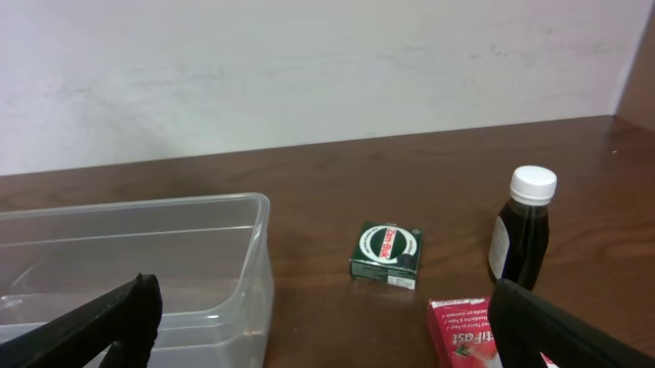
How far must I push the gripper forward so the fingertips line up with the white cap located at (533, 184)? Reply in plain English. The fingertips would come level with the white cap located at (533, 184) after a forward move of 15.4 cm.
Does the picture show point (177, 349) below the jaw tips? Yes.
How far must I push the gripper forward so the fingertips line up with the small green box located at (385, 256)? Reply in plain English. The fingertips would come level with the small green box located at (385, 256) after a forward move of 18.7 cm.
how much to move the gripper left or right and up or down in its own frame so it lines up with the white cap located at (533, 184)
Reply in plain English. The in-plane displacement from the gripper axis to the white cap located at (533, 184) amounts to 15.6 cm to the right and 3.3 cm down.
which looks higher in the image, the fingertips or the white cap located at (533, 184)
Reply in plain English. In the image, the white cap located at (533, 184) appears higher than the fingertips.
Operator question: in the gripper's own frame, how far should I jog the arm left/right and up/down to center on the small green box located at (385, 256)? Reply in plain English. Aligning the claw with the small green box located at (385, 256) in the gripper frame takes 5.6 cm to the right and 12.3 cm down.
